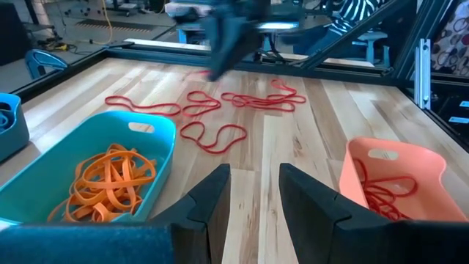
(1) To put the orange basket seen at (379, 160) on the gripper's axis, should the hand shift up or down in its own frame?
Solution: down
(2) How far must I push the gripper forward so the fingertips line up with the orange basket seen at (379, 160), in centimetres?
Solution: 15.4
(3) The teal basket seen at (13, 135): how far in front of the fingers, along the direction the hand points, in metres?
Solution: 0.170
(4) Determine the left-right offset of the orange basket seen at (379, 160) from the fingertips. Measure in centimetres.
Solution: right by 15.9
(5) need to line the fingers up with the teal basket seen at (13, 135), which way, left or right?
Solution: left
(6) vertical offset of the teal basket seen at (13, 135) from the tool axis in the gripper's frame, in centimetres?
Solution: down by 4.4
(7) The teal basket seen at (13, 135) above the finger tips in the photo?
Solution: yes
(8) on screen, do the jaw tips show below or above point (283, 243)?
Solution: above
